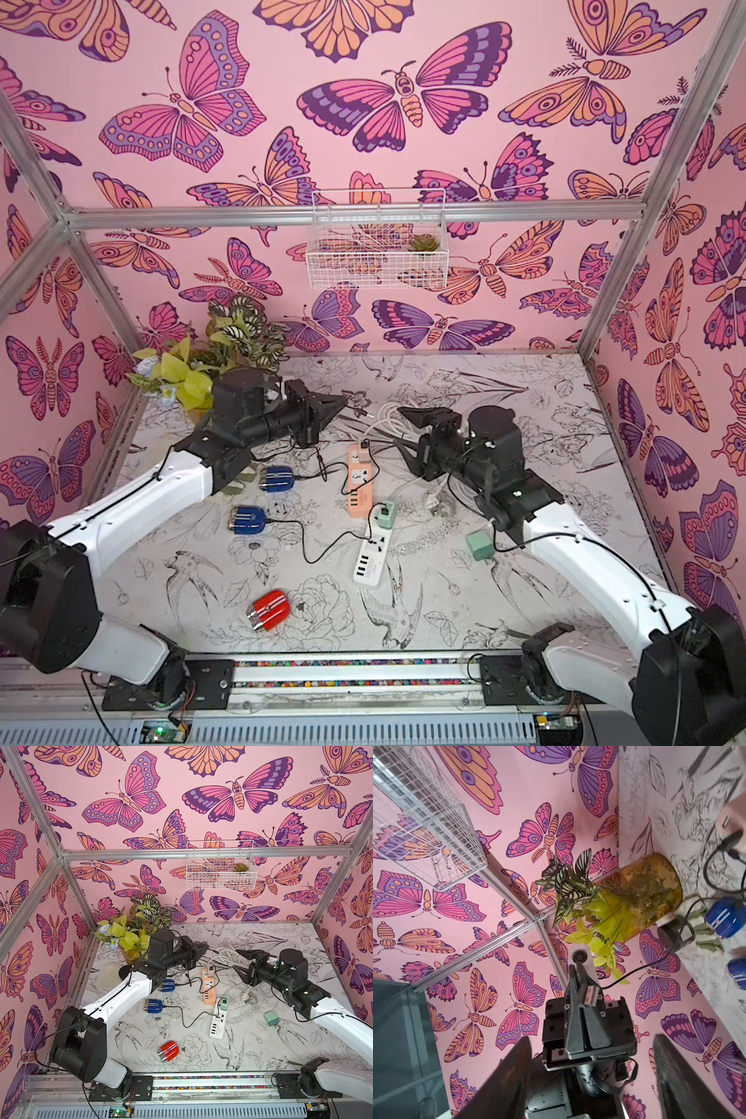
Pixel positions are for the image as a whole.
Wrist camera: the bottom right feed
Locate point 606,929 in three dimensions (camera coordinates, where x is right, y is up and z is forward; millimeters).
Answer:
(106, 6, 458)

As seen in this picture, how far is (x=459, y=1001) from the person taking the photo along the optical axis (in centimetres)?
92.0

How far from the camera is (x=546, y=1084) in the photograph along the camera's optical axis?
27.4 centimetres

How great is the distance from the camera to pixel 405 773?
0.36 metres

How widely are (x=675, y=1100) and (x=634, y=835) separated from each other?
578 mm

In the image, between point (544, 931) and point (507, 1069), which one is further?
point (544, 931)

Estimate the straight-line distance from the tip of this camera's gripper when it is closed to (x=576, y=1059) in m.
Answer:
0.15

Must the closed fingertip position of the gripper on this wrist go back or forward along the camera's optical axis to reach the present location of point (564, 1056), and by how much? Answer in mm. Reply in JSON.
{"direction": "forward", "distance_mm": 135}

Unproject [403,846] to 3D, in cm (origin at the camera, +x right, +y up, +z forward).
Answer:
(-31.6, 16.6, 48.7)

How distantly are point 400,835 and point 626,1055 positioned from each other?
0.54m

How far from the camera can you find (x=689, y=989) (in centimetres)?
68.1

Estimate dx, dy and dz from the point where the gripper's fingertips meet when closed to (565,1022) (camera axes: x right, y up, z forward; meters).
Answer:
(-0.007, -0.043, 0.137)

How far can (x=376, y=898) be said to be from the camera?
569 millimetres

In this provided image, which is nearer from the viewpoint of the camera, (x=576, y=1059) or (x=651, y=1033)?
(x=576, y=1059)

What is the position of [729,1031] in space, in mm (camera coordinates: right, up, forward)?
(489, -265, 536)

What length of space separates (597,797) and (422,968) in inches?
33.24

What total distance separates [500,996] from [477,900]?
1.229ft

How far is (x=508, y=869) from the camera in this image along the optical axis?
64.3cm

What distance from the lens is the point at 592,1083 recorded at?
25.3 cm

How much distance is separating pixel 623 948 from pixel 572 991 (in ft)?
2.10

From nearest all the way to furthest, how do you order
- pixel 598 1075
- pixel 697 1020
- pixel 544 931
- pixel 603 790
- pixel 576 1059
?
pixel 576 1059, pixel 598 1075, pixel 603 790, pixel 697 1020, pixel 544 931

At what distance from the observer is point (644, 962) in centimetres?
74.8

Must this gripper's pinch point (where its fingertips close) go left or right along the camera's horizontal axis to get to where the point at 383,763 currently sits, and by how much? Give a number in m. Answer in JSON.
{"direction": "left", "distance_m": 0.257}

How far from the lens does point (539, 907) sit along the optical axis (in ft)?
2.85

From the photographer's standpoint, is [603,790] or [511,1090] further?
[603,790]

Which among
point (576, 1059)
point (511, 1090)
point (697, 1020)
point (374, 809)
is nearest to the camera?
point (511, 1090)

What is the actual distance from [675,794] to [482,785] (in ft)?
1.20
